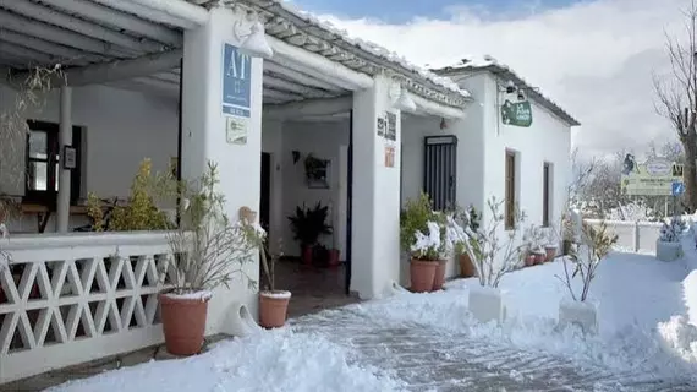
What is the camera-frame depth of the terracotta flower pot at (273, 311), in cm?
537.9
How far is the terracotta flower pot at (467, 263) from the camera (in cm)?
971.1
